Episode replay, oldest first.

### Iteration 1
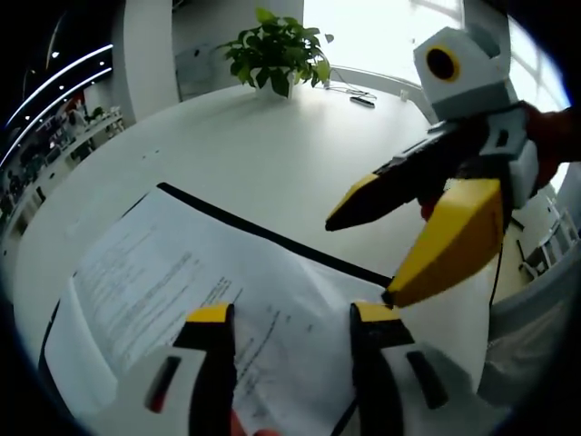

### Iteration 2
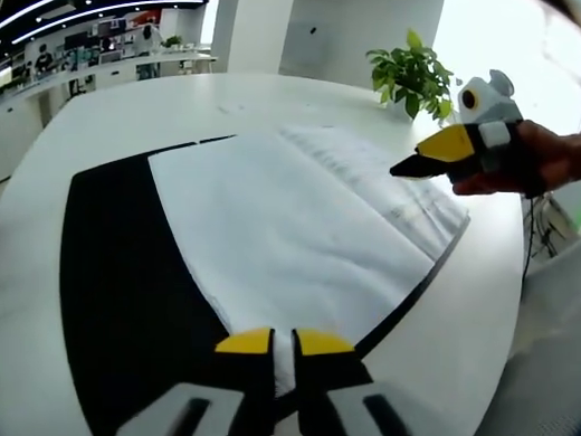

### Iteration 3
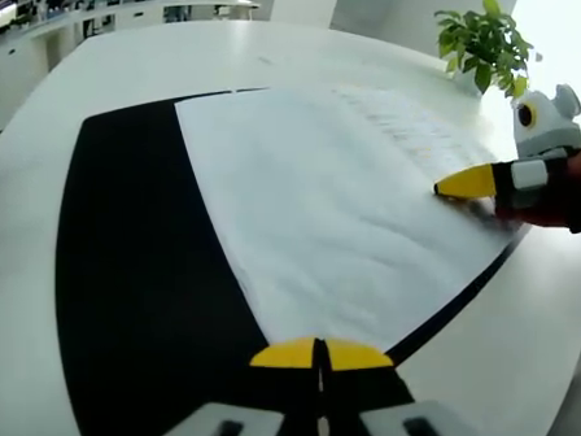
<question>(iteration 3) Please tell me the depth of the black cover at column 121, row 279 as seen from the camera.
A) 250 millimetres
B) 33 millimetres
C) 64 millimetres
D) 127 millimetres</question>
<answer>D)</answer>
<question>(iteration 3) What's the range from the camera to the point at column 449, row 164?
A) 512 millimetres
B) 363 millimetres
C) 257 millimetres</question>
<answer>C)</answer>
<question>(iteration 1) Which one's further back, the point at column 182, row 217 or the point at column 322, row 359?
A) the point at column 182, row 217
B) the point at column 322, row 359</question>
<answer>A)</answer>
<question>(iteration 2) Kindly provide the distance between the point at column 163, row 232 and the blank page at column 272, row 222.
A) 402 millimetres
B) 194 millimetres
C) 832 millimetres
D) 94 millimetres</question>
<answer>D)</answer>
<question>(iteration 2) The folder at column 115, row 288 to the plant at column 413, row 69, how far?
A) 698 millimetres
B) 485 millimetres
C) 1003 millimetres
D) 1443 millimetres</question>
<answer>C)</answer>
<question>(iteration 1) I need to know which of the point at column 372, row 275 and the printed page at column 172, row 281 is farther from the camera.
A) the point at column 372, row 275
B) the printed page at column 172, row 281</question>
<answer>A)</answer>
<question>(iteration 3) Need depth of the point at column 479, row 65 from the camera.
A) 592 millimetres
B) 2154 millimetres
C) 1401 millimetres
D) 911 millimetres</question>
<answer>A)</answer>
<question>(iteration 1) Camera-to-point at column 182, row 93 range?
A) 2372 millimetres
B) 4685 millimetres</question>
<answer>A)</answer>
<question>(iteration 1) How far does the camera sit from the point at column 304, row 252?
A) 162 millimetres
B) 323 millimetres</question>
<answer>A)</answer>
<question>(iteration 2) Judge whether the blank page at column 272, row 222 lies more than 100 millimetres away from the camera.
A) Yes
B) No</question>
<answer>A)</answer>
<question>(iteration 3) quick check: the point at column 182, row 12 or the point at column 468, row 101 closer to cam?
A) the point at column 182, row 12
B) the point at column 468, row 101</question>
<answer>B)</answer>
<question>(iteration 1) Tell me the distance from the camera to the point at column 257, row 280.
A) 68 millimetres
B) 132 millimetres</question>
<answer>B)</answer>
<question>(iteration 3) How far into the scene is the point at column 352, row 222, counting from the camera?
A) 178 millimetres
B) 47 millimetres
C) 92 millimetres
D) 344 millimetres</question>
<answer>A)</answer>
